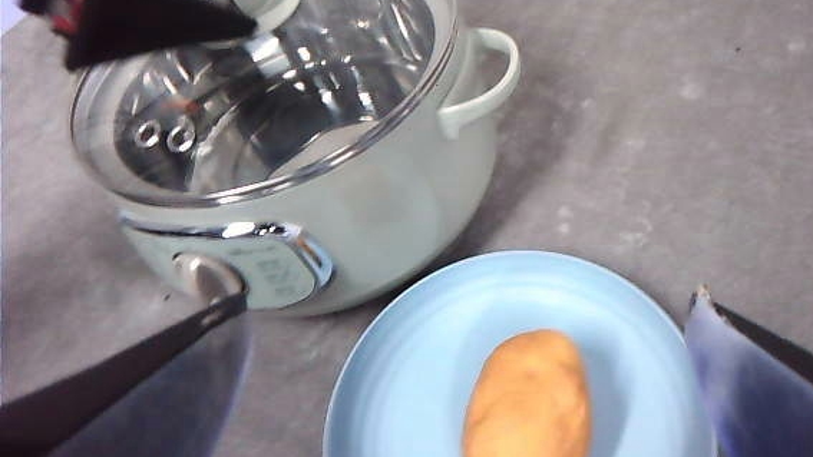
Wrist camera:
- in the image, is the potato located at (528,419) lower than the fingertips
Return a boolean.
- True.
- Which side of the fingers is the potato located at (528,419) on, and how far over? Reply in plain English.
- The lateral move that lines the hand up with the potato located at (528,419) is 2.7 cm right.
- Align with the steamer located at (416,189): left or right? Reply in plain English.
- To grasp the steamer located at (416,189), the jaws have to slide left.
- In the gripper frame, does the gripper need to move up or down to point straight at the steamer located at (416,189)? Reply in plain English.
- In the gripper frame, pointing straight at the steamer located at (416,189) requires the gripper to move down.
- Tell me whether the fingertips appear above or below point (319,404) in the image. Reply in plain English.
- The fingertips appear above point (319,404) in the image.
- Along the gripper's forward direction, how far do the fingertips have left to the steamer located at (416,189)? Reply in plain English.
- Counting only the direction the gripper points, the steamer located at (416,189) is ahead of the jaw tips by 22.4 cm.
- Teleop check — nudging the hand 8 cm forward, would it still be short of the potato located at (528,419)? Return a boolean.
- True
